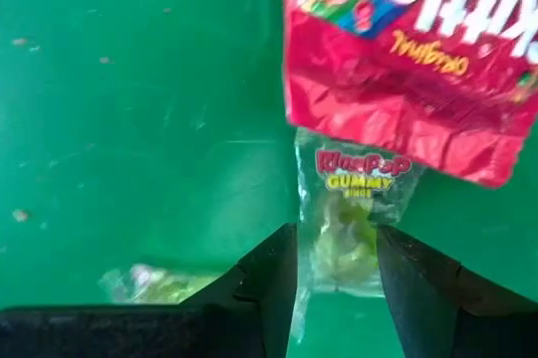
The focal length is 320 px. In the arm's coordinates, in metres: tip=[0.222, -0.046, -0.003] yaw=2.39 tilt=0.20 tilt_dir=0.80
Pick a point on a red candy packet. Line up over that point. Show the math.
Red candy packet: pixel (422, 78)
Going straight down, the gripper lands at: (339, 238)
Gap right in the picture ~ 0.016 m
Gap up in the picture ~ 0.055 m
Picture right, in the arm's axes = (cos(yaw), sin(yaw)) = (cos(2.39), sin(2.39)) = (-0.731, 0.683)
Picture up, in the arm's axes = (-sin(yaw), cos(yaw)) = (-0.683, -0.731)
Move = gap right * picture right + gap up * picture up = 0.016 * (-0.731, 0.683) + 0.055 * (-0.683, -0.731) = (-0.049, -0.029) m
Goal = tip + move = (0.222, -0.046) + (-0.049, -0.029) = (0.173, -0.075) m
Distance to move = sqrt((-0.049)**2 + (-0.029)**2) = 0.057 m
Lined up already (within 0.02 m)? 0.057 >= 0.02, so no
